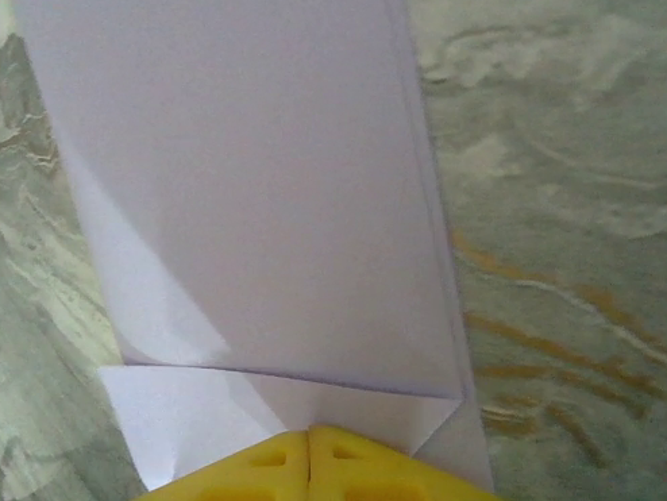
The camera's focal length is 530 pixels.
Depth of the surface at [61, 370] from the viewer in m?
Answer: roughly 0.185 m
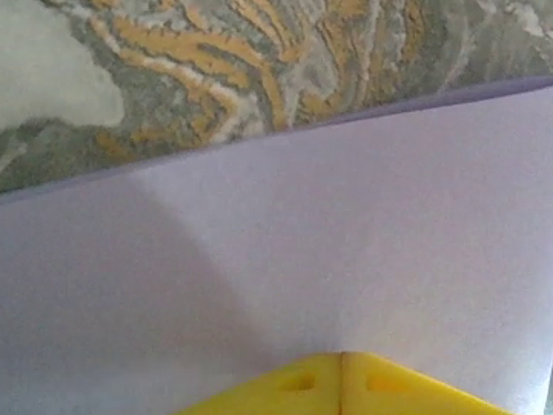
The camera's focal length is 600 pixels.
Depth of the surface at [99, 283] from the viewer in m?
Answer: roughly 0.069 m
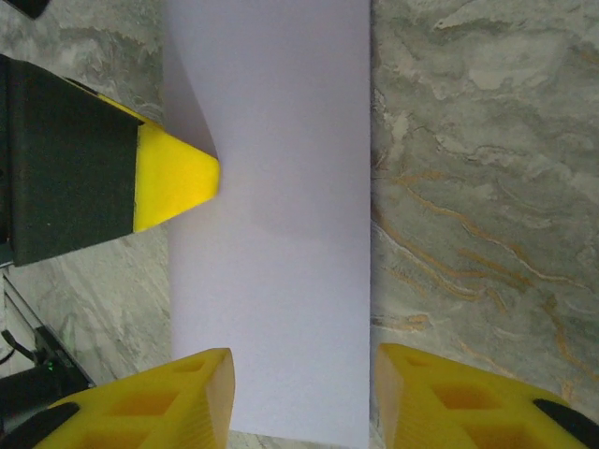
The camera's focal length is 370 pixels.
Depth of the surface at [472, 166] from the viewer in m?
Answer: roughly 0.115 m
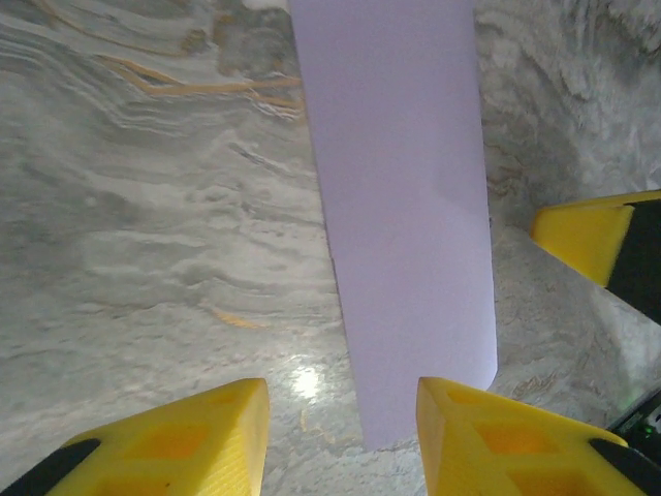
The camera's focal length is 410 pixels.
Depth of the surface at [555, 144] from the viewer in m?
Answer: roughly 0.246 m
